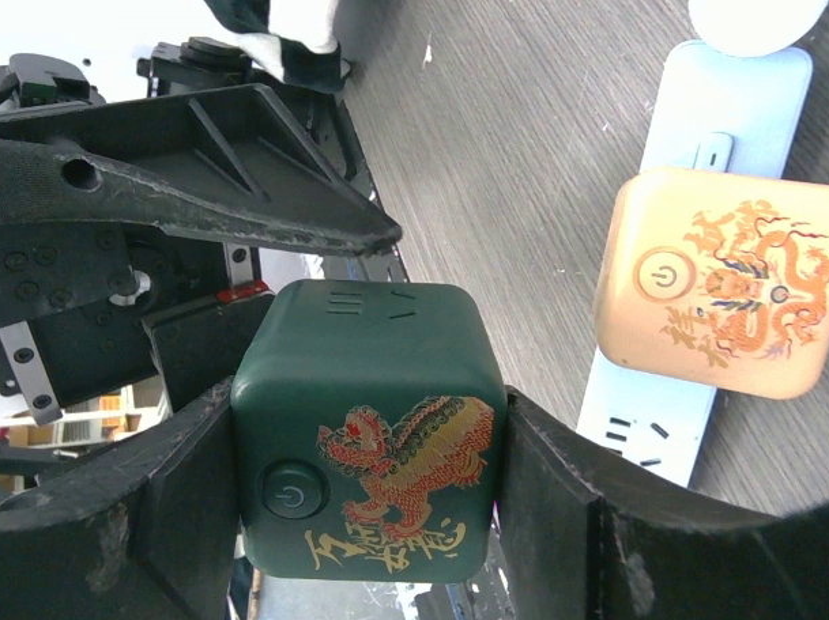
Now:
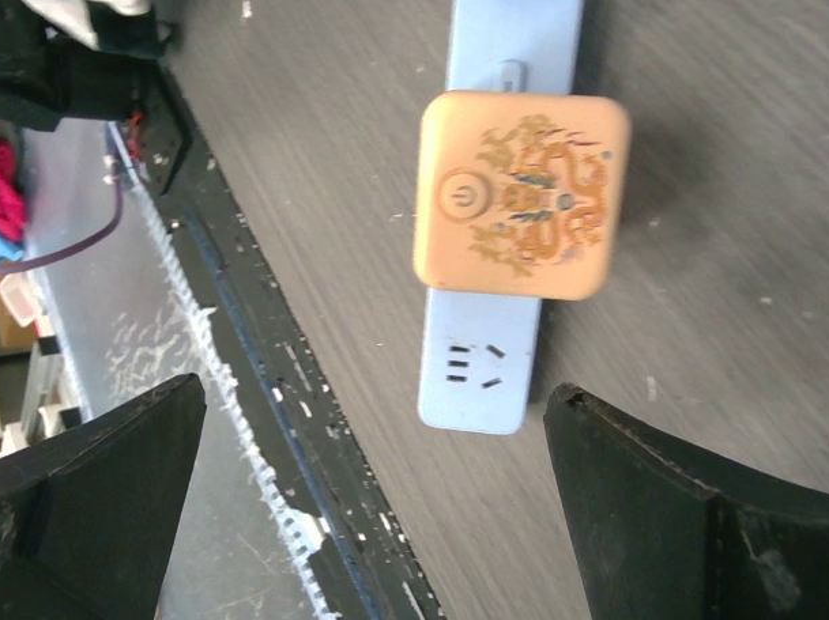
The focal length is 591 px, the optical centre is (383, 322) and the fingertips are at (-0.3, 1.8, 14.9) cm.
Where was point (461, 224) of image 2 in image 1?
[656, 304]
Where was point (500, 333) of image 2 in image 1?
[668, 413]
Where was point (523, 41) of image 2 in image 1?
[737, 114]
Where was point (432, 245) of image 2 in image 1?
[621, 321]
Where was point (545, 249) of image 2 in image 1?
[747, 341]
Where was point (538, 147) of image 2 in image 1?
[754, 234]
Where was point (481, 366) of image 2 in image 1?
[641, 443]
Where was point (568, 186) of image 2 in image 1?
[784, 279]
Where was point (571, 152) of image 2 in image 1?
[792, 243]
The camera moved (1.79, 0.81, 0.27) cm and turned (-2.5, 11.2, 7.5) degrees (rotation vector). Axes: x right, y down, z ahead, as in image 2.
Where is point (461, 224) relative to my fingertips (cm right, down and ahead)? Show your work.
Same point in image 1: (656, 304)
Lens distortion: small
With the camera's turn undone = (656, 304) rotated by (2.5, -11.2, -7.5) degrees = (521, 254)
Shift in x = 521 − 461 = 60 px
Pixels from centre = 521 − 383 = 138 px
Depth = (focal length × move right − pixels from centre × move ahead) ÷ shift = (591 × 1.79 − 138 × 0.27) ÷ 60 = (1057.89 − 37.26) ÷ 60 = 1020.63 ÷ 60 = 17.0 cm
Right of the camera = (x − centre x) × depth ÷ focal length = (461 − 383) × 17.0 ÷ 591 = 2.2 cm
Down from the camera = (y − centre y) × depth ÷ focal length = (224 − 322) × 17.0 ÷ 591 = -2.8 cm
From the fingertips = (right, down, depth) − fingertips = (2.2, -2.8, 17.0) − (-0.3, 1.8, 14.9) = (2.5, -4.6, 2.1) cm
Between the fingers? no
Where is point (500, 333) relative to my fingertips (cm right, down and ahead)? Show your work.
Same point in image 1: (668, 413)
Lens distortion: small
With the camera's turn undone = (668, 413) rotated by (2.5, -11.2, -7.5) degrees = (543, 353)
Shift in x = 543 − 500 = 43 px
Pixels from centre = 543 − 383 = 160 px
Depth = (focal length × move right − pixels from centre × move ahead) ÷ shift = (591 × 1.79 − 160 × 0.27) ÷ 43 = (1057.89 − 43.2) ÷ 43 = 1014.69 ÷ 43 = 23.6 cm
Right of the camera = (x − centre x) × depth ÷ focal length = (500 − 383) × 23.6 ÷ 591 = 4.7 cm
Down from the camera = (y − centre y) × depth ÷ focal length = (333 − 322) × 23.6 ÷ 591 = 0.4 cm
From the fingertips = (right, down, depth) − fingertips = (4.7, 0.4, 23.6) − (-0.3, 1.8, 14.9) = (5.0, -1.4, 8.7) cm
Between the fingers? no
